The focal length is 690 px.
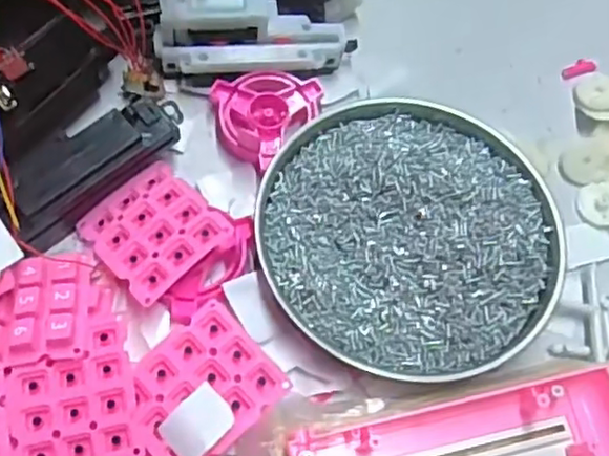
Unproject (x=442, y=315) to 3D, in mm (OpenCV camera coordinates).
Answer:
(60, 38, 306)

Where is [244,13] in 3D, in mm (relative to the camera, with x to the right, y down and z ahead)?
(-30, -105, 335)

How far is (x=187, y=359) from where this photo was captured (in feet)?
0.94

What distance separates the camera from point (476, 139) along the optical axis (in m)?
0.34

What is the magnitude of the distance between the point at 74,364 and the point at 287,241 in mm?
104

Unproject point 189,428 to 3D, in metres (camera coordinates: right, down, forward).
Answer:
(-0.045, 0.078, 0.269)

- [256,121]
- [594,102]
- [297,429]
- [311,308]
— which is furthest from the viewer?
[594,102]

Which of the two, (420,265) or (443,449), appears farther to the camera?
(420,265)

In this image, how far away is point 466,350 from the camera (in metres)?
0.31

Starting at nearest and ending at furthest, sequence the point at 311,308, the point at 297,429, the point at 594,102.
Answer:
the point at 297,429, the point at 311,308, the point at 594,102

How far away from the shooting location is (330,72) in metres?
0.36

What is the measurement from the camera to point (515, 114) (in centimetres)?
37.8

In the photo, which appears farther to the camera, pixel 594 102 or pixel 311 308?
pixel 594 102

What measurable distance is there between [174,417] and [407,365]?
0.332 feet

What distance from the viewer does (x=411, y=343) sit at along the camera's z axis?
304mm

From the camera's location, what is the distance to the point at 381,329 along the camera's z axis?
30.4 centimetres

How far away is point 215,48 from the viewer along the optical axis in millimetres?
342

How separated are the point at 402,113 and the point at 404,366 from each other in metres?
0.13

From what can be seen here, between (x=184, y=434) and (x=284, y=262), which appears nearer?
(x=184, y=434)

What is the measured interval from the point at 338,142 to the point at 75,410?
0.553 ft

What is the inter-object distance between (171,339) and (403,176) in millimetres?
126

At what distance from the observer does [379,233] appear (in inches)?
12.43
